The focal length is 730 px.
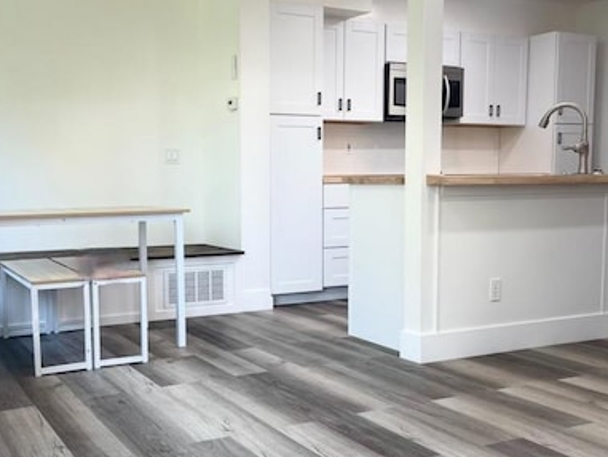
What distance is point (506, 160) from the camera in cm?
726

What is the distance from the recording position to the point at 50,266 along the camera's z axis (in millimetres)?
4070

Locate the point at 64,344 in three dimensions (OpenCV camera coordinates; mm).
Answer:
(-1425, 689, 4253)

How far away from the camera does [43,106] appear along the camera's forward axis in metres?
5.09

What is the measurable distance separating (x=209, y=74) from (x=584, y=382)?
343cm

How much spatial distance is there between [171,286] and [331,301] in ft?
4.59

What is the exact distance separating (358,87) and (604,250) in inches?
93.0

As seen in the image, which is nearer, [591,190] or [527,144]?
[591,190]

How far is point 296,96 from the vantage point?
216 inches

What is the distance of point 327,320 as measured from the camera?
16.6 feet

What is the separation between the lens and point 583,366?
3.86m

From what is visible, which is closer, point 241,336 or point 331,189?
point 241,336

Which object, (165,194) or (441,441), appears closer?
(441,441)

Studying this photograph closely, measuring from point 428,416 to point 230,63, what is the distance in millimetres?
3157

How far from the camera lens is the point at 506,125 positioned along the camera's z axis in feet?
23.0

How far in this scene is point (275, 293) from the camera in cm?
548

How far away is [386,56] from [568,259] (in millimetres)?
2529

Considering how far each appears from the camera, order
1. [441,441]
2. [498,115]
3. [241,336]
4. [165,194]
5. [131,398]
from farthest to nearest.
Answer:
[498,115] > [165,194] > [241,336] > [131,398] > [441,441]

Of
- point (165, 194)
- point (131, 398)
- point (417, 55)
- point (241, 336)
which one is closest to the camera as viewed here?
point (131, 398)

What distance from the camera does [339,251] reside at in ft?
18.9

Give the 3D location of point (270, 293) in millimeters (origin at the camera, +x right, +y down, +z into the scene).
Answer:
(-253, 482, 5446)

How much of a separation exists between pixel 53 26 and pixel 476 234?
10.6 feet

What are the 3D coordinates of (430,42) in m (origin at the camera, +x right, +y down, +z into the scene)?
(0.63, -0.94, 3.82)
